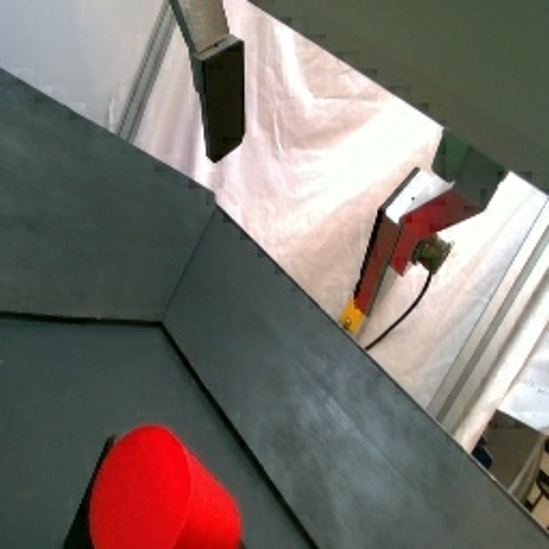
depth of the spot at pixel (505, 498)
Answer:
40.1 centimeters
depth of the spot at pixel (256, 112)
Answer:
79.0 centimeters
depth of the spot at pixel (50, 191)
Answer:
40.2 centimeters
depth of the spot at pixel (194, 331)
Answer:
51.7 centimeters
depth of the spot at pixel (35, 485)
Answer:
25.5 centimeters
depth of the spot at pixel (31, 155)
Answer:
38.7 centimeters
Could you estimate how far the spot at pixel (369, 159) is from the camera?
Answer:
63.7 centimeters
